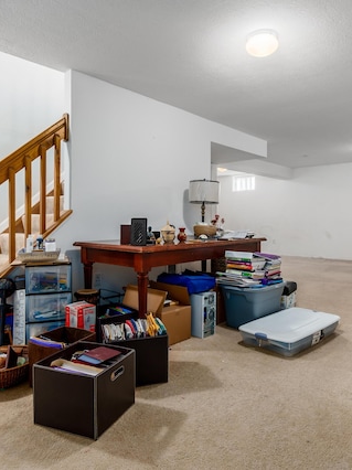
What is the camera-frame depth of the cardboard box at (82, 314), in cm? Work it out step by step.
Opposite edges: (64, 316), (96, 316)
Physical size across the line of sight ≈ 20.4 cm
Size in the image = 96 − 64 = 32 px
Focal length ≈ 350 px
Depth = focal length × physical size / size in the image = 350 × 20.4 / 32 = 223.1 cm
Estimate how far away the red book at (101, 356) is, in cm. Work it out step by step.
Opposite edges: (80, 361), (117, 350)
Physical size across the line of sight ≈ 18.9 cm
Size in the image = √((117 − 80)² + (361 − 350)²) = 39 px
Depth = focal length × physical size / size in the image = 350 × 18.9 / 39 = 169.6 cm
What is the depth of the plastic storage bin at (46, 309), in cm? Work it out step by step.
Opposite edges: (25, 305), (72, 301)
Physical size across the line of sight ≈ 31.5 cm
Size in the image = √((72 − 25)² + (305 − 301)²) = 47 px
Depth = focal length × physical size / size in the image = 350 × 31.5 / 47 = 234.6 cm
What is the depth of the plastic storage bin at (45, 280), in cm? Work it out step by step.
Opposite edges: (24, 280), (71, 277)
Physical size across the line of sight ≈ 32.0 cm
Size in the image = √((71 − 24)² + (280 − 277)²) = 47 px
Depth = focal length × physical size / size in the image = 350 × 32.0 / 47 = 238.3 cm
